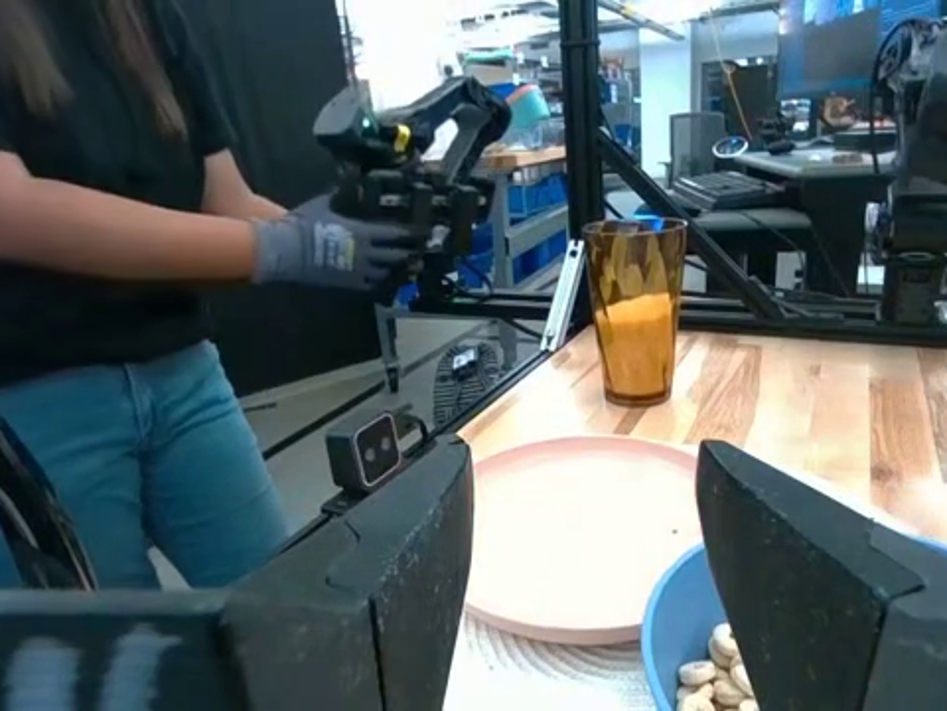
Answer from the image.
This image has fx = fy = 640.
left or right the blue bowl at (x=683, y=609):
right
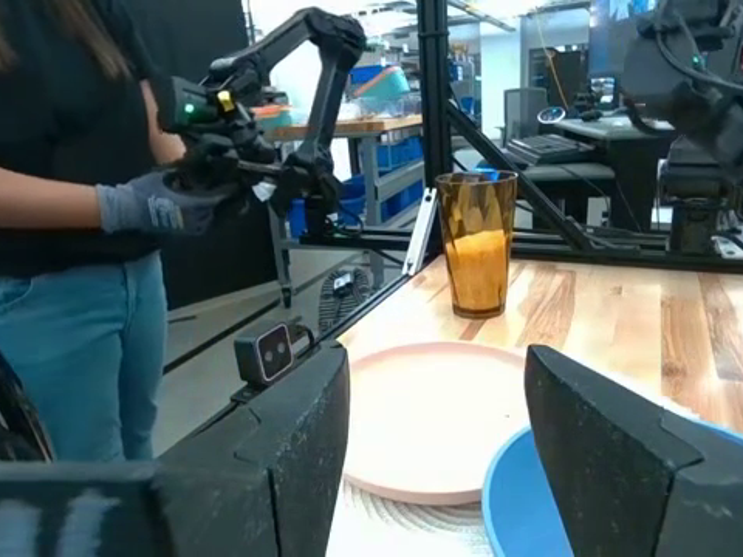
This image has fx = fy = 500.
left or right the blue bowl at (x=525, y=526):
right
